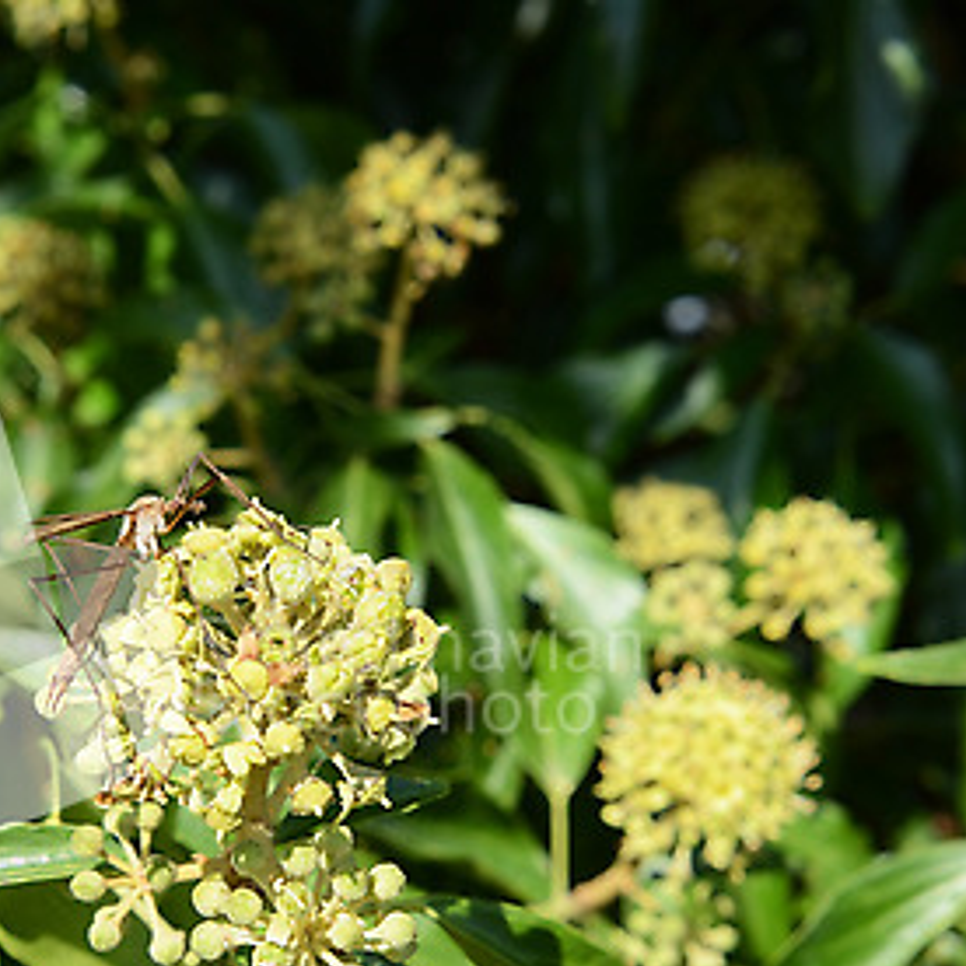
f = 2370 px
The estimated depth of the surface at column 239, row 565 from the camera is 18.8 cm.
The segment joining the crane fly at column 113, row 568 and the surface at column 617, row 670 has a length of 9.4 cm.
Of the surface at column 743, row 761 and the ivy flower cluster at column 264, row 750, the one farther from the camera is the surface at column 743, row 761.
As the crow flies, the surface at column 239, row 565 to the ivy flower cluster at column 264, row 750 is 1.5 cm.
